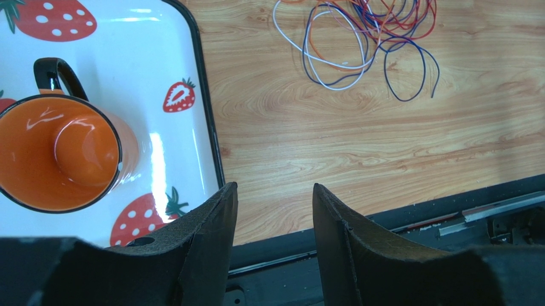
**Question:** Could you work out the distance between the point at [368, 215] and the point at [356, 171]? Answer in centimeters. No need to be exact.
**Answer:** 7

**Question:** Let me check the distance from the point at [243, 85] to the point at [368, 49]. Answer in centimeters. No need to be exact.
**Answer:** 18

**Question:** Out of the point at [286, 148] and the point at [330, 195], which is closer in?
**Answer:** point at [330, 195]

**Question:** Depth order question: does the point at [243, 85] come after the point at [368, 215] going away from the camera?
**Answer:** No.

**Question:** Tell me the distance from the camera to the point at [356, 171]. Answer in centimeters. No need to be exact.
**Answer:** 38

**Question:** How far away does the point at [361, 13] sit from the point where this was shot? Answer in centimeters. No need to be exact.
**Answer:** 37

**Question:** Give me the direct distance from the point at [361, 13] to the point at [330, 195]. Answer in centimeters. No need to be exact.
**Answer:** 33

